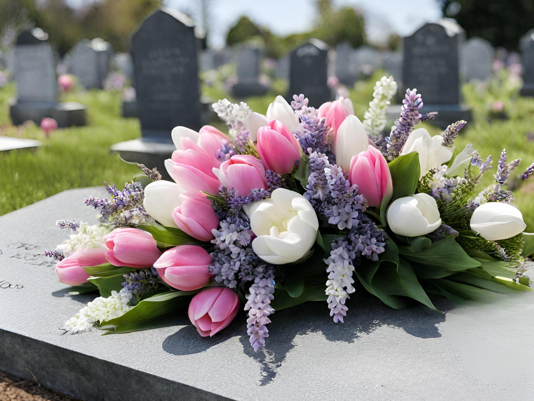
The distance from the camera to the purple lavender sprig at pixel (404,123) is 758 millimetres.
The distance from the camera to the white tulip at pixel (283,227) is 710 millimetres.
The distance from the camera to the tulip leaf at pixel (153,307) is 749 millimetres.
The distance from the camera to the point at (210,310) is 723 millimetres.
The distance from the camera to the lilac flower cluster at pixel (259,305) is 685 millimetres.
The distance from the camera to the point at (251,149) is 788 millimetres.
